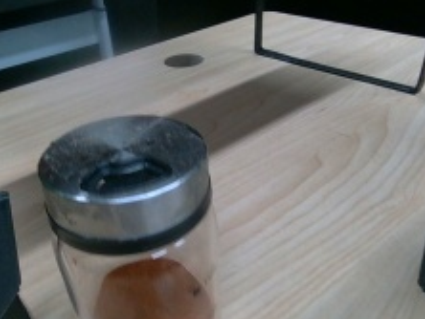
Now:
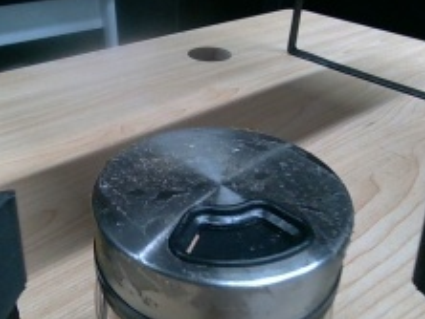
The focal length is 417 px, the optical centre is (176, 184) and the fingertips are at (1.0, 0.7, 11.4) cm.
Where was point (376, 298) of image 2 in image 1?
[307, 249]
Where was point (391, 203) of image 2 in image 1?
[330, 174]
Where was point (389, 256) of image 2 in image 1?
[322, 217]
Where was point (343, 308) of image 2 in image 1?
[279, 259]
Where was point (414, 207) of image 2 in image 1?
[350, 176]
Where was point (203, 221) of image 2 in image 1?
[107, 172]
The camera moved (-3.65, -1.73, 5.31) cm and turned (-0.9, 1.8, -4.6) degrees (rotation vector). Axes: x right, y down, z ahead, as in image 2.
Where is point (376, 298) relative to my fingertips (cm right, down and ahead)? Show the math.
Same point in image 1: (307, 249)
Lens distortion: small
Corrected for the turn = (307, 249) rotated by (0.9, -1.8, 4.6) degrees = (287, 251)
Disparity in x = 287 - 376 = -89 px
Pixels from centre = 287 - 176 = 111 px
Depth = (focal length × move right - pixels from centre × move ahead) / disparity = (417 × (-3.65) - 111 × 5.31) / (-89) = (-1522.05 - 589.41) / (-89) = -2111.46 / (-89) = 23.7 cm
Right of the camera = (x - centre x) × depth / focal length = (376 - 176) × 23.7 / 417 = 11.4 cm
Down from the camera = (y - centre y) × depth / focal length = (298 - 184) × 23.7 / 417 = 6.5 cm
From the fingertips = (right, down, depth) - fingertips = (11.4, 6.5, 23.7) - (1.0, 0.7, 11.4) = (10.4, 5.8, 12.3) cm
Would the fingertips close on that exact spot? no
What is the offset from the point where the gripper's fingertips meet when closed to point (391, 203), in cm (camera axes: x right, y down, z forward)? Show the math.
Same point in image 1: (330, 174)
Lens distortion: small
Corrected for the turn = (330, 174) rotated by (0.9, -1.8, 4.6) degrees = (316, 179)
Disparity in x = 316 - 391 = -75 px
Pixels from centre = 316 - 176 = 140 px
Depth = (focal length × move right - pixels from centre × move ahead) / disparity = (417 × (-3.65) - 140 × 5.31) / (-75) = (-1522.05 - 743.4) / (-75) = -2265.45 / (-75) = 30.2 cm
Right of the camera = (x - centre x) × depth / focal length = (391 - 176) × 30.2 / 417 = 15.6 cm
Down from the camera = (y - centre y) × depth / focal length = (203 - 184) × 30.2 / 417 = 1.4 cm
From the fingertips = (right, down, depth) - fingertips = (15.6, 1.4, 30.2) - (1.0, 0.7, 11.4) = (14.6, 0.7, 18.8) cm
Would the fingertips close on that exact spot? no
